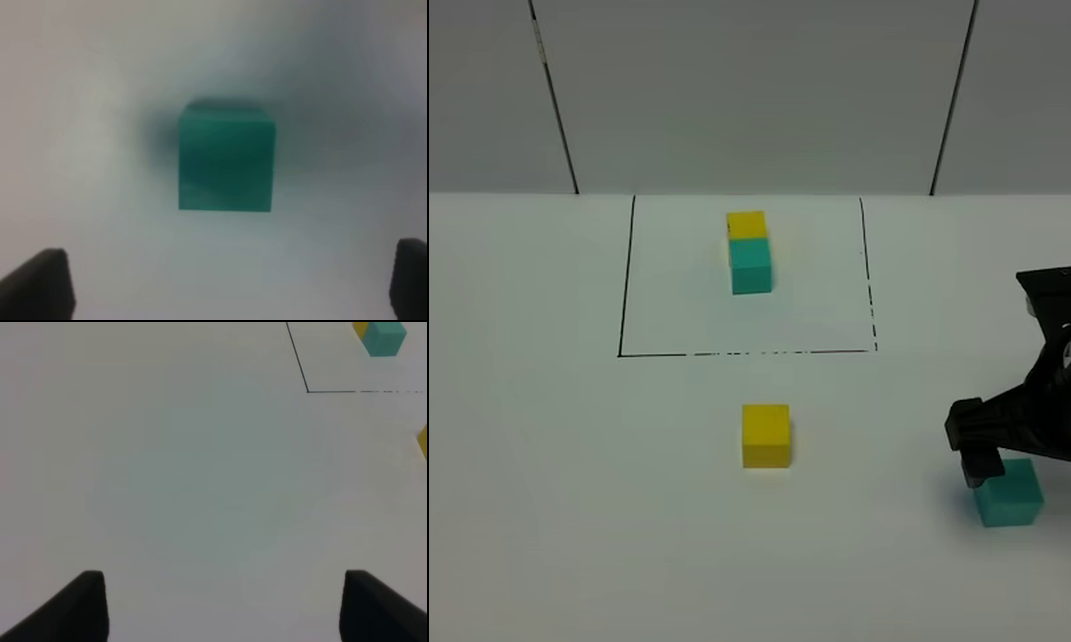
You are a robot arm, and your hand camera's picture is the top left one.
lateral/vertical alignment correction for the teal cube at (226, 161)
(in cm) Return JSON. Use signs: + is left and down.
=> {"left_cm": -0.4, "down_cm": -0.7}
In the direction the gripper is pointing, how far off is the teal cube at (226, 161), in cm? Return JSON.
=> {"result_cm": 6.1}
